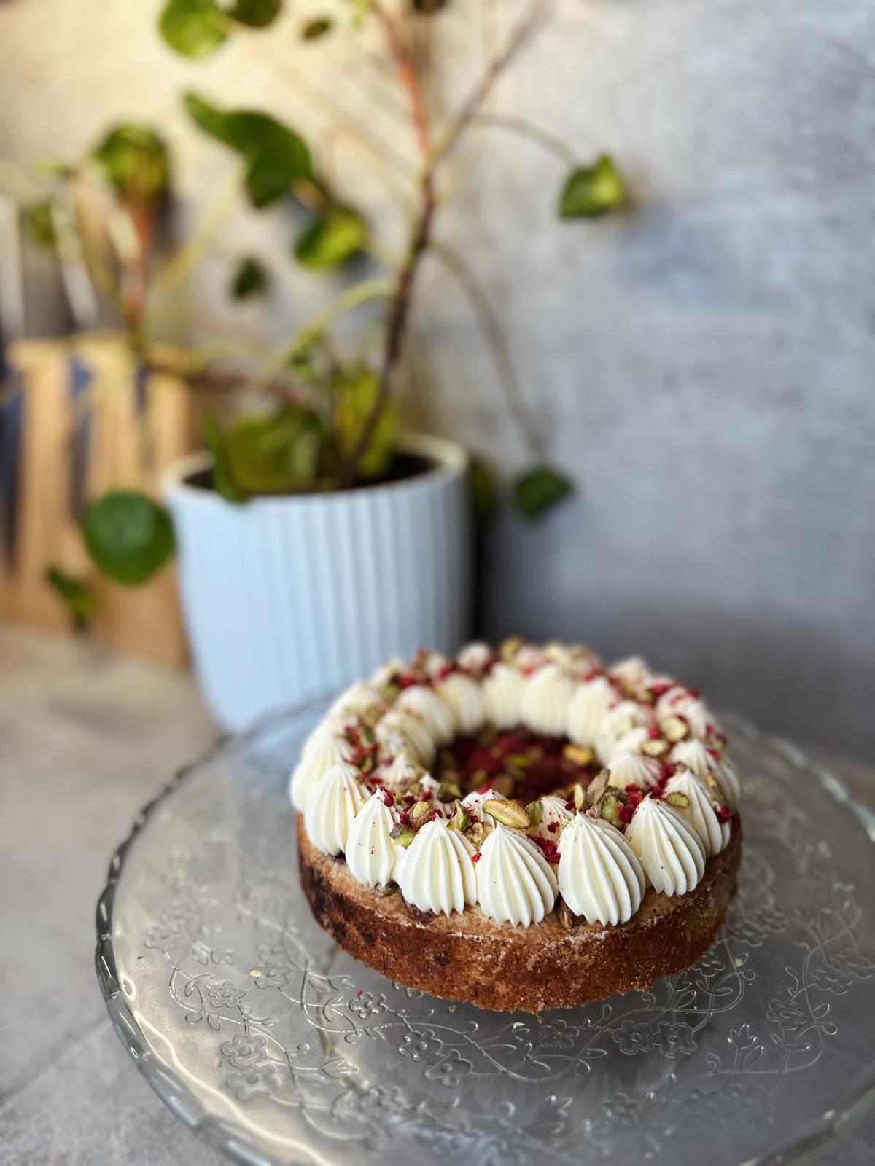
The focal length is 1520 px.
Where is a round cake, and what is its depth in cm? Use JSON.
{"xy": [520, 825], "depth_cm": 58.4}
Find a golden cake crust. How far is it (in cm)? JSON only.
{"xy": [518, 950], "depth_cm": 56.8}
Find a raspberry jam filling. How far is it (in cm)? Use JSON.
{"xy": [516, 764], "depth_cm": 66.5}
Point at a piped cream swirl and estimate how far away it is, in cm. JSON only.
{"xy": [599, 871], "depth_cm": 56.4}
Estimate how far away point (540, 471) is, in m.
0.877
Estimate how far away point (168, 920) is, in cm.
61.6
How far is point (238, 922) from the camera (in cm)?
62.2
